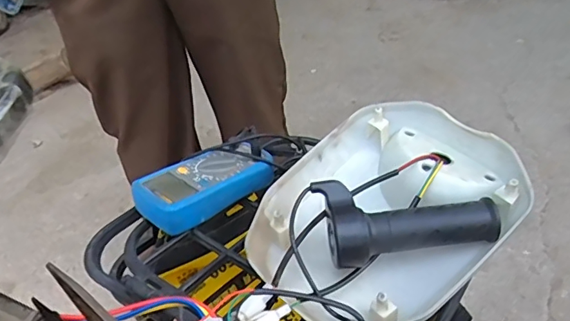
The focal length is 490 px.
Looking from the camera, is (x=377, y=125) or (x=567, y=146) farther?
(x=567, y=146)

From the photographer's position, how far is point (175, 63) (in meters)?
0.804

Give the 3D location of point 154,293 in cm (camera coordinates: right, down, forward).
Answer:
(-10.1, 10.5, 39.1)

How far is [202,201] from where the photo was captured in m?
0.453

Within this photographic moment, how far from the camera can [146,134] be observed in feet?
2.836

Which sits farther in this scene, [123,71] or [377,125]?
[123,71]

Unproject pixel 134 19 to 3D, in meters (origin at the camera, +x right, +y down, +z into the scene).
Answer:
(-0.209, -0.196, 0.702)

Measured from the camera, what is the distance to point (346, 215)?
0.385 metres

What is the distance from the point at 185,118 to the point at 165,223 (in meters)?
0.468

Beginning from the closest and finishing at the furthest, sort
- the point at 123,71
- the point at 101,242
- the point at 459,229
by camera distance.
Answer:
the point at 459,229
the point at 101,242
the point at 123,71

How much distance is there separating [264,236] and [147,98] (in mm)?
478

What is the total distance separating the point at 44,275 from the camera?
126.3cm

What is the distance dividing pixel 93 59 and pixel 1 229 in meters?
0.917

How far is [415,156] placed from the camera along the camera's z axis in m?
0.442

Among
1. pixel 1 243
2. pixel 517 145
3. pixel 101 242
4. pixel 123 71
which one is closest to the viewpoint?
pixel 101 242

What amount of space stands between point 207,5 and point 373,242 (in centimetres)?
49.0

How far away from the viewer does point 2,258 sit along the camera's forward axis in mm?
1352

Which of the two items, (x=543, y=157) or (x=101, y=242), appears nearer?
(x=101, y=242)

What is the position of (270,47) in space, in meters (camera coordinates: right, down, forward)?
(-0.025, -0.194, 0.853)

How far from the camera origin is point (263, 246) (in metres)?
0.408

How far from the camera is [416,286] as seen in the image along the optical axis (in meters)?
0.398

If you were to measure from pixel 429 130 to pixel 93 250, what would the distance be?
33.4 cm

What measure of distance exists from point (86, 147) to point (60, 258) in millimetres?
474
